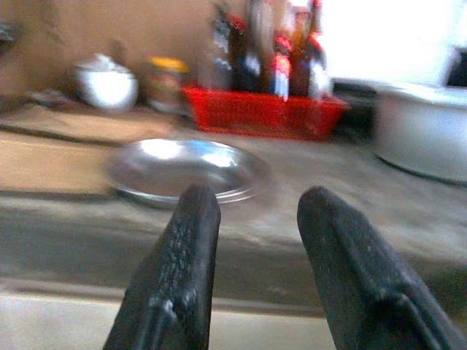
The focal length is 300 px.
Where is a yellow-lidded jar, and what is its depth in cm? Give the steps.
Location: (168, 72)
Endpoints: (165, 111), (169, 58)
Apparent size = √((169 − 165)² + (111 − 58)²) = 53 px
Physical size ≈ 11.8 cm
Depth = focal length × physical size / apparent size = 300 × 11.8 / 53 = 66.8 cm
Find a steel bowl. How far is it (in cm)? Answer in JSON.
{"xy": [151, 170], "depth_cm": 36.4}
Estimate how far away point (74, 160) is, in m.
0.380
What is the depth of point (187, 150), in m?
0.407
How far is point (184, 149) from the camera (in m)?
0.406
